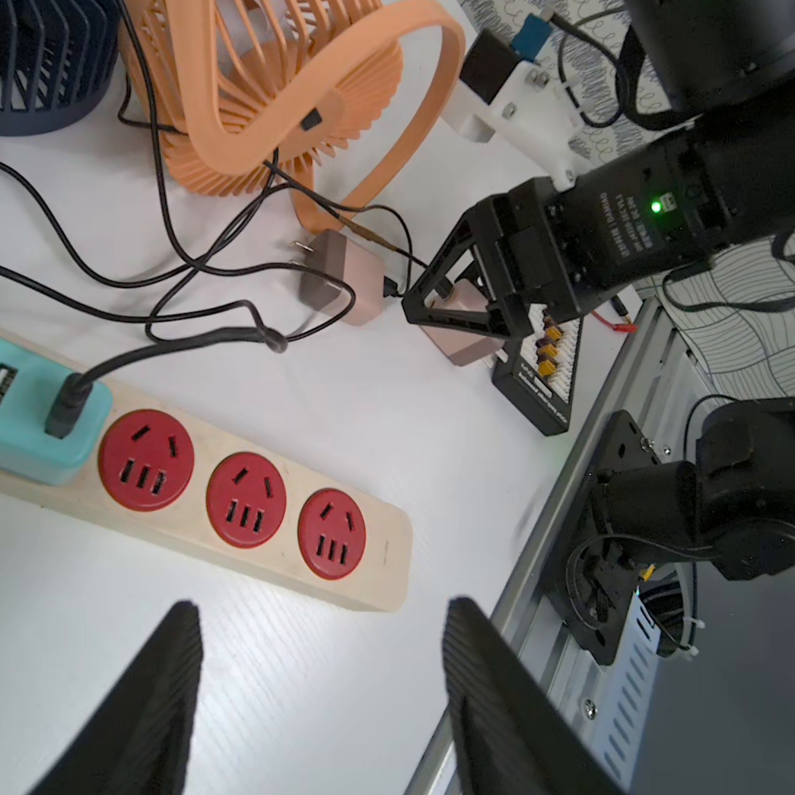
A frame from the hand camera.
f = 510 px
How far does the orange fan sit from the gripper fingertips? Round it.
around 0.22m
